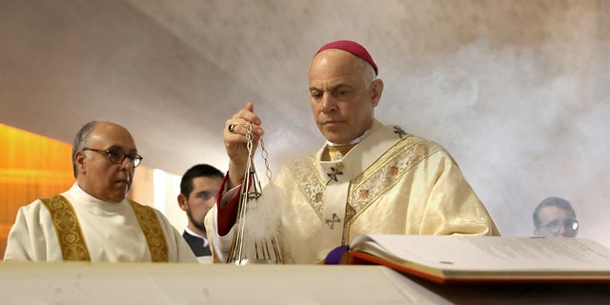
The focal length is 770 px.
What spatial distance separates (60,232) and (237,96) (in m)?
2.95

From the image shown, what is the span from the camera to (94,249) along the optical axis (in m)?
3.50

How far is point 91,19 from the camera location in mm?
5723

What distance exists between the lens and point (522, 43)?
267 inches

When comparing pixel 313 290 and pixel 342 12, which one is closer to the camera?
pixel 313 290

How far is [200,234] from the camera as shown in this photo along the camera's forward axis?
519 centimetres

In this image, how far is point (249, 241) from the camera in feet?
8.11

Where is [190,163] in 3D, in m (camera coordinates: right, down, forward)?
(-0.90, 0.09, 6.02)

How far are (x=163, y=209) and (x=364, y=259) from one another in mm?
4801

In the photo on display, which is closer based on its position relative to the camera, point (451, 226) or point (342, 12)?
point (451, 226)

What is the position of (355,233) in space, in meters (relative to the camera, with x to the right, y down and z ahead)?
(0.19, 0.30, 2.83)

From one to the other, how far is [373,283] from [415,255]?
0.11 meters

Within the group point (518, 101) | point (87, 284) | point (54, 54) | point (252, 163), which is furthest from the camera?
point (518, 101)

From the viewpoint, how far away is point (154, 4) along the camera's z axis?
602cm

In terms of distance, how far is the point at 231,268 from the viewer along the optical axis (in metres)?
1.22

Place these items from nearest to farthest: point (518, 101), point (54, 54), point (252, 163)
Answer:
point (252, 163) < point (54, 54) < point (518, 101)

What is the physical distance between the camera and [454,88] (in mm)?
6617

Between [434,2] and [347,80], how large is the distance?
410 cm

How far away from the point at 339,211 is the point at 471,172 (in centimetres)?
398

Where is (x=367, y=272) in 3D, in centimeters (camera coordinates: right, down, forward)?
(10, 20, 128)

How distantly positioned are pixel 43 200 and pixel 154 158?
2413 mm

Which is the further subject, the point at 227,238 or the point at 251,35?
the point at 251,35

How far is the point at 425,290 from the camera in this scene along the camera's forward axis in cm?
126
